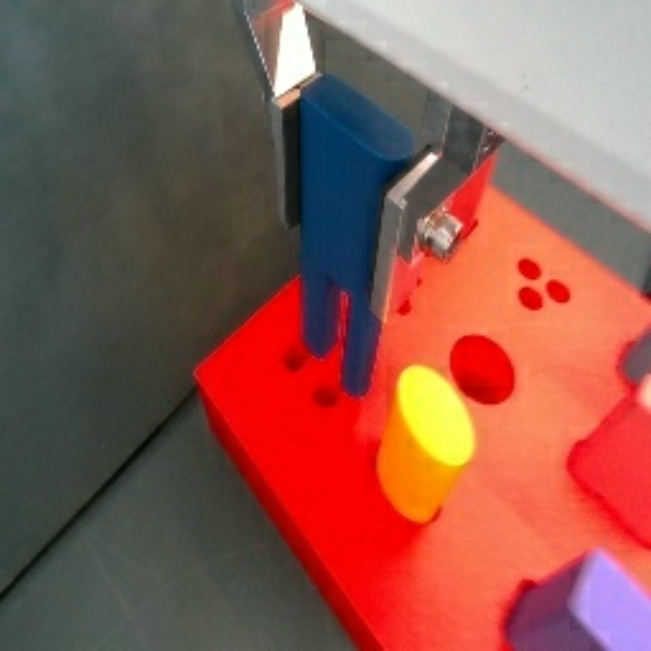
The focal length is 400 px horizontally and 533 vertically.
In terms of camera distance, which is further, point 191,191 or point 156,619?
point 191,191

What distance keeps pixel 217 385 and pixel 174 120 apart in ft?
0.434

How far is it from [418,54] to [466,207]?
19.8 centimetres

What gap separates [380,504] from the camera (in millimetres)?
184

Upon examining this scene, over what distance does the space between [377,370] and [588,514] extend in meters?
0.111

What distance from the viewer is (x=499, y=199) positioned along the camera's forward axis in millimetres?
289

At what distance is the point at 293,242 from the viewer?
0.302 meters

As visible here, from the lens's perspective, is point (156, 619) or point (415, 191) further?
point (156, 619)

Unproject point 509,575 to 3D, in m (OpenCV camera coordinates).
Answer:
(0.083, 0.081, 0.171)

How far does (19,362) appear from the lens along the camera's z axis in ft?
0.668

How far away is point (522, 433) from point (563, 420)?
24mm

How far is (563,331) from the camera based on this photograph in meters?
0.234

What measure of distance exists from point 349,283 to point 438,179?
0.154 feet

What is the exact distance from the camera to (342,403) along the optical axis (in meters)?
0.210

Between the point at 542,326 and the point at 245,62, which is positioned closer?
the point at 542,326

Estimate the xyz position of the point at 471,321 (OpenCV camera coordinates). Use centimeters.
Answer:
(9.1, -0.3, 23.6)

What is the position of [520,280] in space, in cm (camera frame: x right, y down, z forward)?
(12.8, -2.2, 25.1)

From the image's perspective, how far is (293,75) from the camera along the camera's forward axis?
0.128 metres

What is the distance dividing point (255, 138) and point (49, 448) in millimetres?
194

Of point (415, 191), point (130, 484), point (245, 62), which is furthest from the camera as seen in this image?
point (245, 62)

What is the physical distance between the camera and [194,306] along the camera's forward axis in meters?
0.258

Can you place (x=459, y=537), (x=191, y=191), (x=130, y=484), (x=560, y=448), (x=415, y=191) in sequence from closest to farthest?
1. (x=415, y=191)
2. (x=459, y=537)
3. (x=560, y=448)
4. (x=130, y=484)
5. (x=191, y=191)

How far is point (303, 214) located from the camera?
0.148 metres
